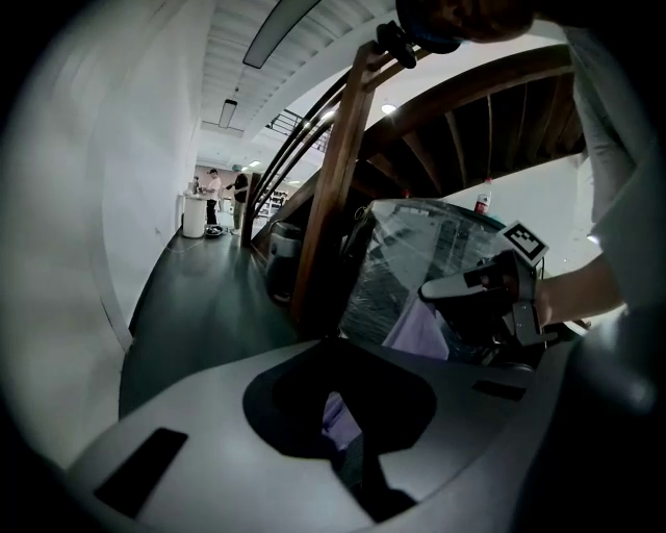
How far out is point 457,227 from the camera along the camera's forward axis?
1.492 feet

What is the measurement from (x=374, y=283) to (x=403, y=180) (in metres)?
1.129

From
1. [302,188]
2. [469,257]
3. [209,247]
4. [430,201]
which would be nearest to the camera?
[469,257]

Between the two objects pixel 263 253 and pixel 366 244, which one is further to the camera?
pixel 263 253

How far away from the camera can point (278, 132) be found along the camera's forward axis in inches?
133.78

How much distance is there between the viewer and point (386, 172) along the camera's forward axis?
1.075m

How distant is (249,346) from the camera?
0.882m

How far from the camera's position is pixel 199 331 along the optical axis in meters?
0.825

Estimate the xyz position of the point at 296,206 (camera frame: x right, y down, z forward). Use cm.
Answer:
(-32.7, -54.9, 142.9)

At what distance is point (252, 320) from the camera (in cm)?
110.6

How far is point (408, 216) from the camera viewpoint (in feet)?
1.881

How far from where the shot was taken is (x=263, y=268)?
1995mm

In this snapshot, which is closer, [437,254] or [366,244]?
[437,254]

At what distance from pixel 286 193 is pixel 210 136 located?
9.603 ft

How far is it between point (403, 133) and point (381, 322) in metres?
0.993

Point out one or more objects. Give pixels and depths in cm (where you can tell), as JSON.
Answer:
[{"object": "cloth", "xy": [416, 332]}, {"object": "lavender scrap", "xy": [338, 420]}, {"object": "wooden staircase", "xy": [333, 188], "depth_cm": 88.2}]

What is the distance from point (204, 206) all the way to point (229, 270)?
64.26 inches

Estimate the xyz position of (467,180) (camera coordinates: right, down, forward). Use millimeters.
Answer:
(1447, -885, 1233)
